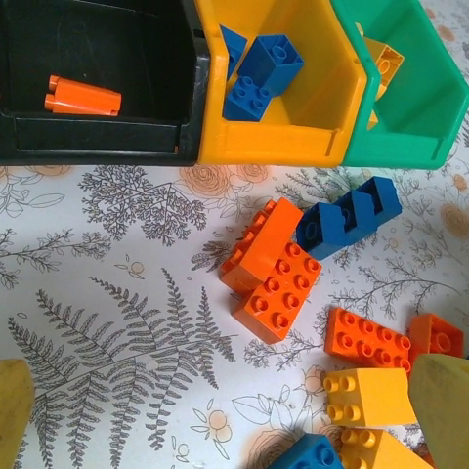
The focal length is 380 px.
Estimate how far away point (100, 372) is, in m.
0.203
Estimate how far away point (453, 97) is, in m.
0.324
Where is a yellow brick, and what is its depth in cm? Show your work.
Pixel: (364, 396)
Edge pixels: (367, 369), (371, 425)
Size in pixels = √((371 - 367)² + (425 - 369)²) = 56 px
Real size ≈ 3.1 cm
Distance = focal length × real size / size in pixels = 380 × 3.1 / 56 = 21.0 cm
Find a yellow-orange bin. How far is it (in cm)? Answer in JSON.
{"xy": [304, 129], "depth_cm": 27.2}
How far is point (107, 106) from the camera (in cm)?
23.5
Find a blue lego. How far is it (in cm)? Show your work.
Pixel: (272, 63)
Edge pixels: (250, 48), (295, 75)
Size in pixels = √((295 - 250)² + (75 - 48)²) = 52 px
Real size ≈ 4.3 cm
Distance = focal length × real size / size in pixels = 380 × 4.3 / 52 = 31.4 cm
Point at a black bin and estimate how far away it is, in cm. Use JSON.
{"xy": [142, 49], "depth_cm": 30.3}
